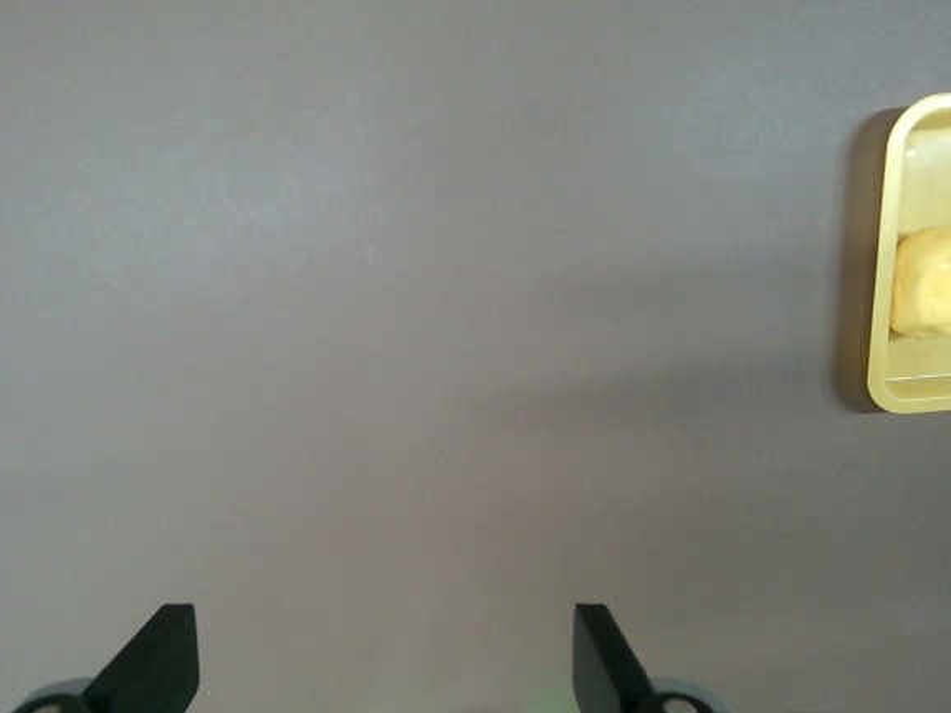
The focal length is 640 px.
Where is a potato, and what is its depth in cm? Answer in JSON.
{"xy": [927, 282], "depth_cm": 52.0}
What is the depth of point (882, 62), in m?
0.518
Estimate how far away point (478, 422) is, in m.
0.610
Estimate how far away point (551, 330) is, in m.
0.585
